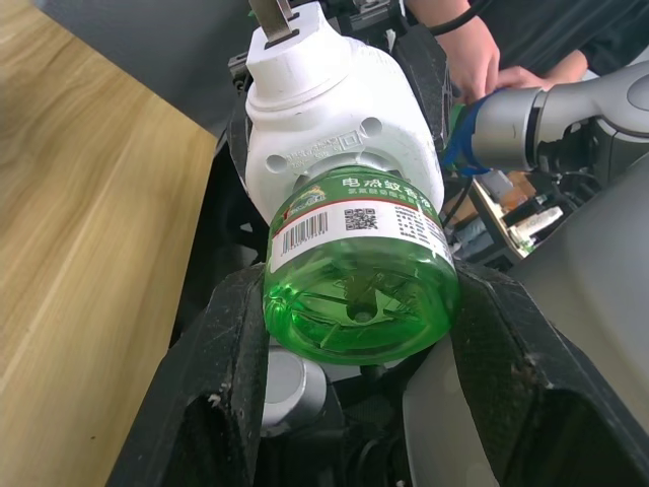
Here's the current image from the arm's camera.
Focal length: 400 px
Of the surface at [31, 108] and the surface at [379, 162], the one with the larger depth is the surface at [31, 108].
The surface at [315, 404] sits 37.6 centimetres from the camera.
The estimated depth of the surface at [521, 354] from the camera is 6.1 centimetres.
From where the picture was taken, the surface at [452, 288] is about 7.9 centimetres away.
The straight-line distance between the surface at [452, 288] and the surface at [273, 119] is 5.7 centimetres.
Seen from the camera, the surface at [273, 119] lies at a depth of 9.8 centimetres.
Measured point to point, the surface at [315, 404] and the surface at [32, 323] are 23.8 centimetres apart.
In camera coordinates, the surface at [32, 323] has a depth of 27.8 centimetres.
